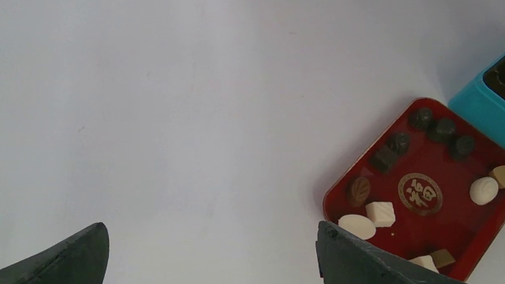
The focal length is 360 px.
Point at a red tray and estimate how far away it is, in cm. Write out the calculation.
Pixel: (457, 227)
Endpoints: (367, 150), (494, 235)
Apparent span = sqrt((494 - 367)**2 + (235 - 150)**2) = 153 px
Real span ~ 17.2 cm
Depth = focal length * real span / apparent span = 360 * 17.2 / 153 = 40.5 cm
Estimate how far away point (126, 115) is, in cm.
44.2
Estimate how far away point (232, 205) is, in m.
0.41
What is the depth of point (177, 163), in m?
0.42
